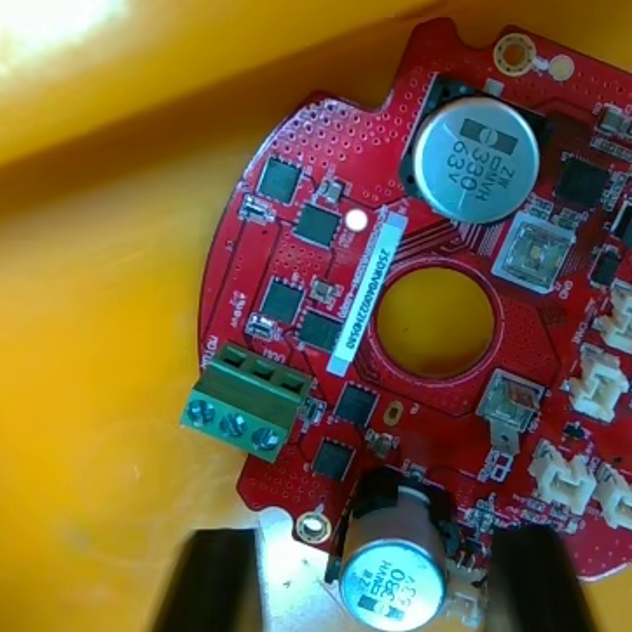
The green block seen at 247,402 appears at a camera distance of 0.10 m.
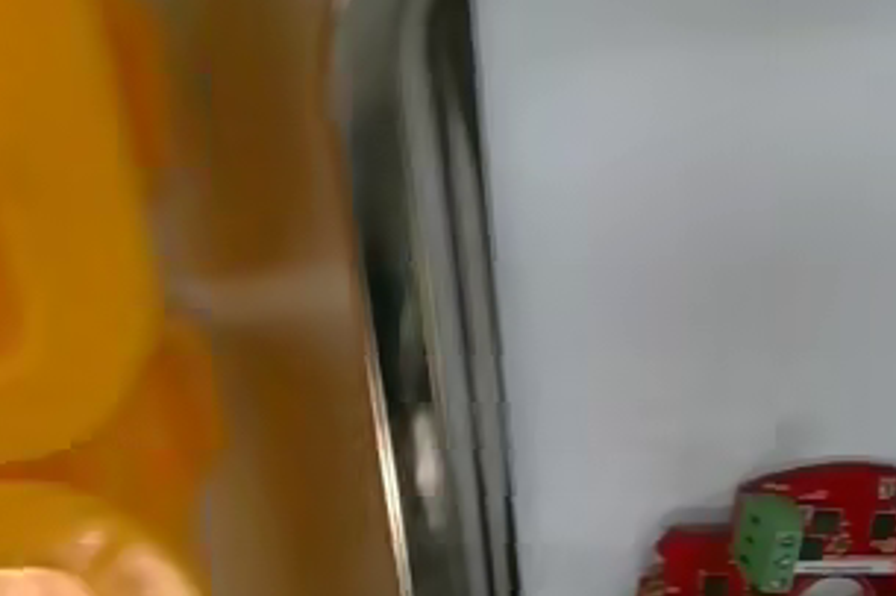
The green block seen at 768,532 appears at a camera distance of 0.24 m.
